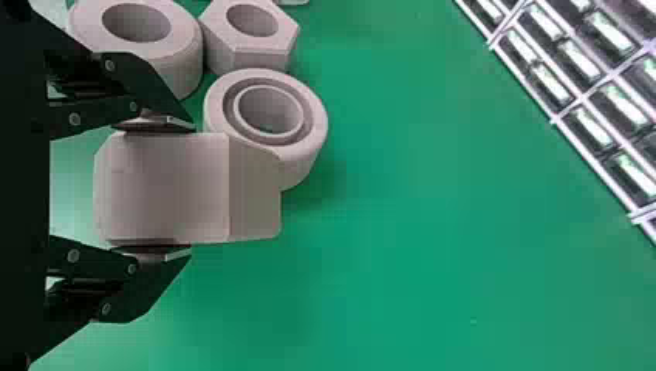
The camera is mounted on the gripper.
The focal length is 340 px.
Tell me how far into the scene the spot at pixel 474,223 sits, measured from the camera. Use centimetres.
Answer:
Around 34.9 cm.
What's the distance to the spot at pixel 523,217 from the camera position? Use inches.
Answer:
Around 14.8 in.
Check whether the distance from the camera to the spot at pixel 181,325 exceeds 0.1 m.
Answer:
Yes.
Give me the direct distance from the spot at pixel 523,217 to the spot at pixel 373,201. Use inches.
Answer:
Around 7.4 in.
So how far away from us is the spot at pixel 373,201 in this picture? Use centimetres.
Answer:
Around 32.2 cm.
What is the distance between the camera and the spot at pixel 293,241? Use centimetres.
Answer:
Around 27.8 cm.
